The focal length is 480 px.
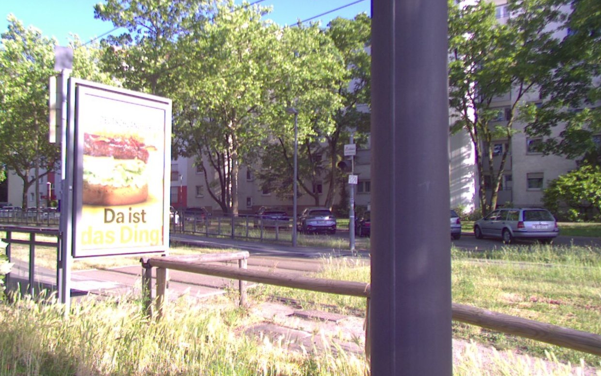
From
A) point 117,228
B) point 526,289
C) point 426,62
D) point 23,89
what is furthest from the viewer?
point 23,89

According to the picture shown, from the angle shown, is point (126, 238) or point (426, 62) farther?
point (126, 238)

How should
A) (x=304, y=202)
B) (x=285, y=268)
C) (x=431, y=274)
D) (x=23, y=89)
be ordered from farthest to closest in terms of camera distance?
(x=304, y=202) → (x=23, y=89) → (x=285, y=268) → (x=431, y=274)

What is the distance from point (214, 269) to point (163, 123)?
515 cm

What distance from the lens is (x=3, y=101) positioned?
1049 inches

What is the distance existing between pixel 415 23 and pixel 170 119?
4.69 metres

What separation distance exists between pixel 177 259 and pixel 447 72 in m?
3.66

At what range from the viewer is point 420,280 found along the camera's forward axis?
8438 mm

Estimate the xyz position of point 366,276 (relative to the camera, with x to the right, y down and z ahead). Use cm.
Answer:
(117, 155, 902)

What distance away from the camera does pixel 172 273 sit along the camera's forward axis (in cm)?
967

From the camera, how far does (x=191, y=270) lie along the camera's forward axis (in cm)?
1027

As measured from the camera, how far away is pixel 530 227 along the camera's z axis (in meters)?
20.3

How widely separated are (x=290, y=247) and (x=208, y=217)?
14.2ft

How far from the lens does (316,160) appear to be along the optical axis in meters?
47.6

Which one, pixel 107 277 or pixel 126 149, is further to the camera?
pixel 107 277

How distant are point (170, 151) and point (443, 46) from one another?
4.78 m

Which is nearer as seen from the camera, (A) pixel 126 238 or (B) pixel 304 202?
(A) pixel 126 238

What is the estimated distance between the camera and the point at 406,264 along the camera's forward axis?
11545 millimetres

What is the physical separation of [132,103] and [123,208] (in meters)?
1.24

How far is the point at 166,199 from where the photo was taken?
6064 millimetres

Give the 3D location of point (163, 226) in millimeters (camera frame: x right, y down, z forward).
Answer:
(-1746, 476, 5978)

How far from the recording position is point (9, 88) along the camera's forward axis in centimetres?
2780

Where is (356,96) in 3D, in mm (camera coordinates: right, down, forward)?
(3808, -6229, 35064)
